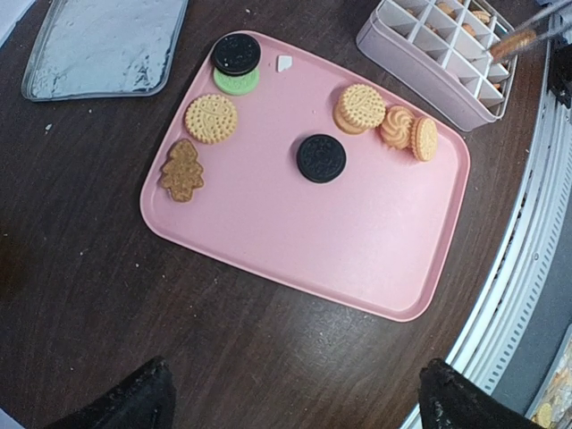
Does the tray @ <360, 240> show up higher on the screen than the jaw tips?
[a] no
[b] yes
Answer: b
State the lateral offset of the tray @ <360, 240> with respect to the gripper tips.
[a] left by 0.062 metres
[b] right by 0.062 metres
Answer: b
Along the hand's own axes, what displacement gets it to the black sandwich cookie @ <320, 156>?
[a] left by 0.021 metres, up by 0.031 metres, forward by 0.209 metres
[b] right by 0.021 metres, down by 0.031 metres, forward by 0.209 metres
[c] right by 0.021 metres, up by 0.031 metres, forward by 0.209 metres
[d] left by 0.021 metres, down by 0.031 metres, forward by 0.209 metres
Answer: c
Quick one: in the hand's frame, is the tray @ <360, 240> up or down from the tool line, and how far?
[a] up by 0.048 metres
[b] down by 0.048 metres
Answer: b
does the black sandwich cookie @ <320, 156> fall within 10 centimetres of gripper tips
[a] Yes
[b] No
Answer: b
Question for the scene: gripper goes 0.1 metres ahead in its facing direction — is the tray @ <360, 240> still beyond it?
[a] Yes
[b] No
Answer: a
